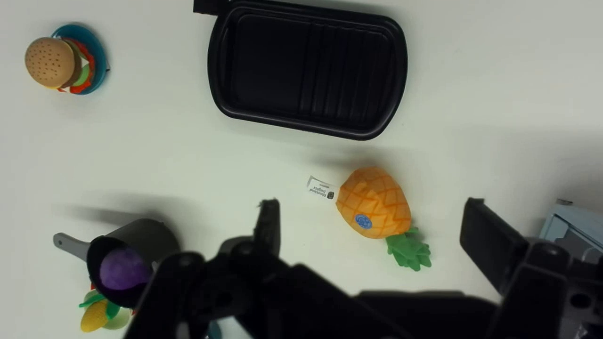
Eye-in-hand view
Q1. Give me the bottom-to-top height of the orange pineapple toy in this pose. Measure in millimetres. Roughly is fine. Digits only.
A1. 97

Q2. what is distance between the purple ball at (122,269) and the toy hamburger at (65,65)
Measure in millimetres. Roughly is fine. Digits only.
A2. 300

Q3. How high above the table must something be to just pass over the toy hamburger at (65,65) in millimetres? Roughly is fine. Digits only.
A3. 58

